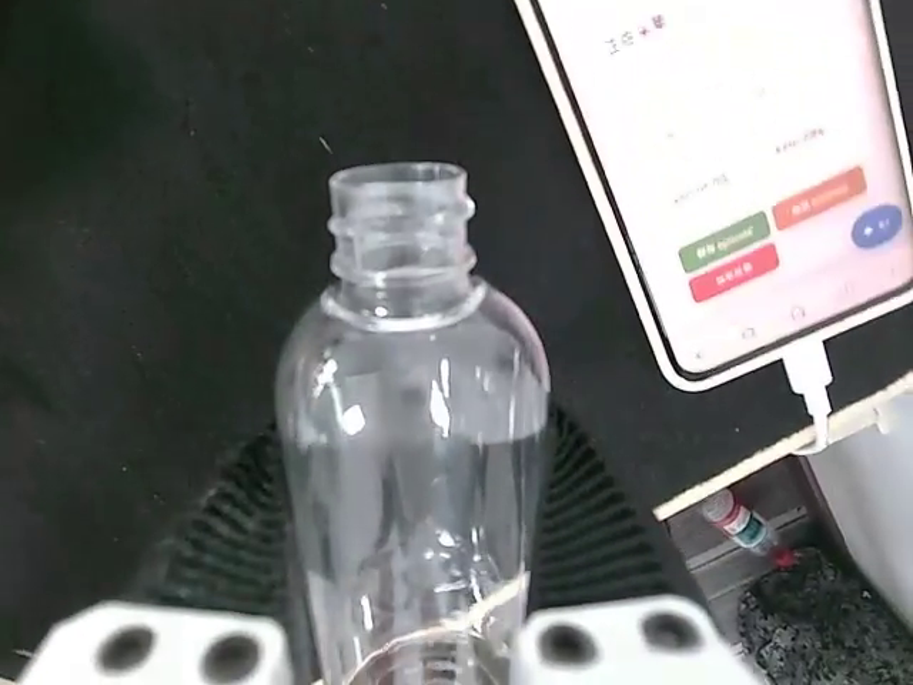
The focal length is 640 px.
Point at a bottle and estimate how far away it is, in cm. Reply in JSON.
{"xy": [749, 531], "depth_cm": 138.8}
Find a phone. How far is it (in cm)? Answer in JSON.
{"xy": [733, 127], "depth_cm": 15.9}
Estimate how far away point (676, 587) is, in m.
0.086
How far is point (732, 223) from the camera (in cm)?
16.8
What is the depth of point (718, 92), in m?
0.156
